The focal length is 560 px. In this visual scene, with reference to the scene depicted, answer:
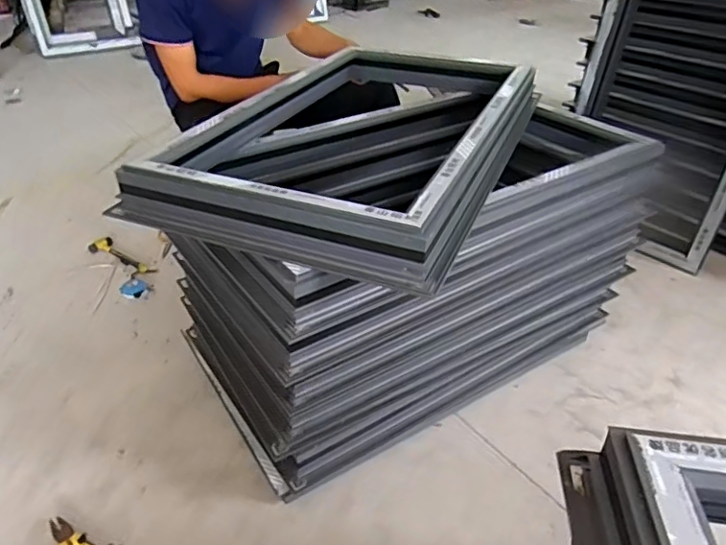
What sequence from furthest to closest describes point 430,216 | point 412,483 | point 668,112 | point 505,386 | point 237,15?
point 668,112 → point 237,15 → point 505,386 → point 412,483 → point 430,216

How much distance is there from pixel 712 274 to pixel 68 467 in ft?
5.896

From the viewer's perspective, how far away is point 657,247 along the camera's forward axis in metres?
1.775

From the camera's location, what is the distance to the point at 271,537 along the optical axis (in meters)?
1.022

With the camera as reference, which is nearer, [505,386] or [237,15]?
[505,386]

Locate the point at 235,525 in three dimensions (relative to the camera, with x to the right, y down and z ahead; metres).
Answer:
(-0.243, 0.480, 1.049)

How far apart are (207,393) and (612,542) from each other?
1066mm

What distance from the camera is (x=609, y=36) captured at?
68.87 inches

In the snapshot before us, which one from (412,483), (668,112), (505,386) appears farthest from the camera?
(668,112)

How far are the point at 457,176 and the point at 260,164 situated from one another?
0.548 meters

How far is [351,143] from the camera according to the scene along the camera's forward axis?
1323 mm

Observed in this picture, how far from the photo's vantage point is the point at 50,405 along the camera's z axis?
50.09 inches

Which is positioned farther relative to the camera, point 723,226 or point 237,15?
point 723,226

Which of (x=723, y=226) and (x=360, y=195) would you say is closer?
(x=360, y=195)

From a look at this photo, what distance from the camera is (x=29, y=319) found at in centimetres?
152.7

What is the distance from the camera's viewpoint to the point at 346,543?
3.335 feet

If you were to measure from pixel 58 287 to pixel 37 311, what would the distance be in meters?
0.122

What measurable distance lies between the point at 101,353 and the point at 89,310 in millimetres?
211

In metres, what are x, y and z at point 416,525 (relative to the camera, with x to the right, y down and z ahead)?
(0.100, 0.471, 1.040)

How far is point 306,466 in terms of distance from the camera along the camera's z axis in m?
1.016

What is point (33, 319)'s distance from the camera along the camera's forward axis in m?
1.536

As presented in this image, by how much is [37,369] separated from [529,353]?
3.985 ft

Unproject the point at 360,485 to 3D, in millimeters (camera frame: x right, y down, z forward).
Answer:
(-6, 420, 1099)
